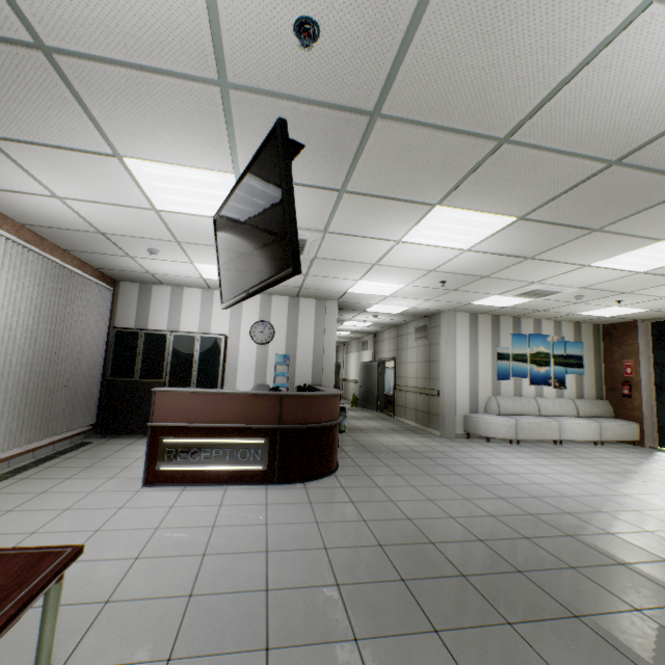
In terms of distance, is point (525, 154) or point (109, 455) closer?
point (525, 154)

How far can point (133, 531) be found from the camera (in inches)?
118

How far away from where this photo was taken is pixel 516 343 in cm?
918

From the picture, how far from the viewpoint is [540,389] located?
9.20 m

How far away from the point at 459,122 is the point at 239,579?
361cm

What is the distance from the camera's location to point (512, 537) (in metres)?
3.25

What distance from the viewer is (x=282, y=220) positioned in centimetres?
189

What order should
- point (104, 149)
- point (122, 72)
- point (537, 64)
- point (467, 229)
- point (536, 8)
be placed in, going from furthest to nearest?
1. point (467, 229)
2. point (104, 149)
3. point (122, 72)
4. point (537, 64)
5. point (536, 8)

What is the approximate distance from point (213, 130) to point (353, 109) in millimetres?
1076

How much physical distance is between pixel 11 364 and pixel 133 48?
175 inches

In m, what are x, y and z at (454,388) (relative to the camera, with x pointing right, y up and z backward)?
(3.18, -1.45, -8.67)

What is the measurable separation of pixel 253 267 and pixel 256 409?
2.61 metres

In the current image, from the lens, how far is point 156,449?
4.15 m

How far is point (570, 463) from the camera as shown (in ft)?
20.8

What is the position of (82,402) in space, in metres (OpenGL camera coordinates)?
(-4.61, -1.29, -6.13)

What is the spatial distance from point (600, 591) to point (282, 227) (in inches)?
136

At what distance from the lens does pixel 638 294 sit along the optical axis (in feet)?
21.1

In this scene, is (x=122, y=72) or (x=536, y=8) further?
(x=122, y=72)

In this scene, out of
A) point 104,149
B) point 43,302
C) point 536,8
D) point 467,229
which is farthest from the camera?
point 43,302

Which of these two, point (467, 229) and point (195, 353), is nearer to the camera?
point (467, 229)

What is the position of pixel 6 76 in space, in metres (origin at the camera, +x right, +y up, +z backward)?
(-2.08, 1.64, -2.12)

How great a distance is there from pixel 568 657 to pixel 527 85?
130 inches

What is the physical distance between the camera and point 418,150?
8.62 ft
